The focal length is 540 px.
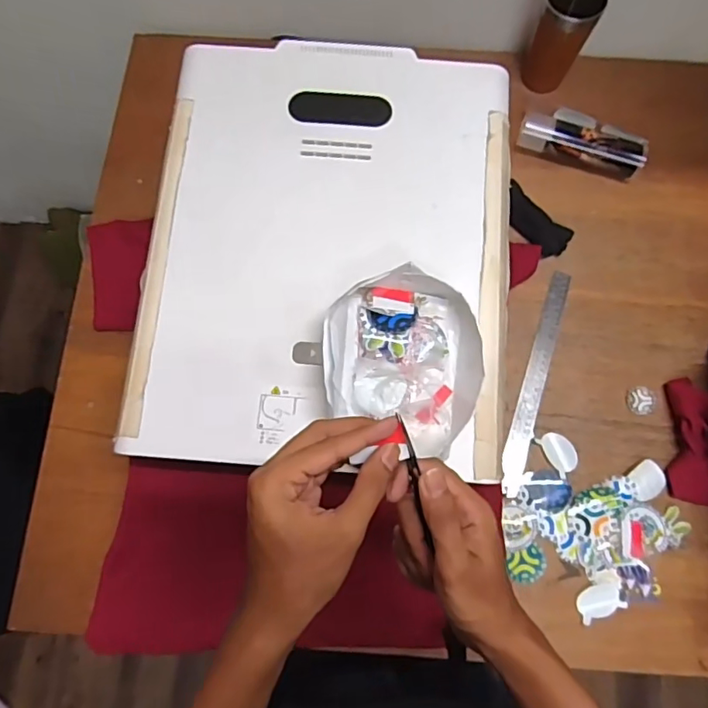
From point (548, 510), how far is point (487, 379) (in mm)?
243

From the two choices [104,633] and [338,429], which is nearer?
[338,429]

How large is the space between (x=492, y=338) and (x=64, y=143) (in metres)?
2.058

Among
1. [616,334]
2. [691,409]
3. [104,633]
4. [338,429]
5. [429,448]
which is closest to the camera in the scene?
[338,429]

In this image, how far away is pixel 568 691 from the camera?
35.2cm

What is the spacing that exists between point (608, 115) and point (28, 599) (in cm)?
106.2

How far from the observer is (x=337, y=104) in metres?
0.658

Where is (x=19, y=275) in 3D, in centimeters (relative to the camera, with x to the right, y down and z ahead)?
(-104.8, -24.6, 170.2)

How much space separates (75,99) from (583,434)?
2.159 metres

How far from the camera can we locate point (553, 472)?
71.3cm

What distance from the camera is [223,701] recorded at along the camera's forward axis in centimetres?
31.0

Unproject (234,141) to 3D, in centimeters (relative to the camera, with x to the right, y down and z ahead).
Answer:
(-14.2, -25.2, 64.3)

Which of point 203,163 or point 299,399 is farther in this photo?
point 203,163

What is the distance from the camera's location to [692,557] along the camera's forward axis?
0.685 metres

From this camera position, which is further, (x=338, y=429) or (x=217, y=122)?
(x=217, y=122)

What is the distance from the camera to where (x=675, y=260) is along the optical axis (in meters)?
0.787

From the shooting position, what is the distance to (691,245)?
78.7cm

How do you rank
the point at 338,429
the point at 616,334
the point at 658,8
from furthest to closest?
the point at 658,8, the point at 616,334, the point at 338,429

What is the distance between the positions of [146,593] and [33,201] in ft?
6.166

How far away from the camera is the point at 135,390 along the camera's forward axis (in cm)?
57.6

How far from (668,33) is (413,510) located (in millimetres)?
1008

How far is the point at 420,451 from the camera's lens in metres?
0.556

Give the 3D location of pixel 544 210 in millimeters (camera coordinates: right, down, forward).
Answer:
(286, -215, 813)
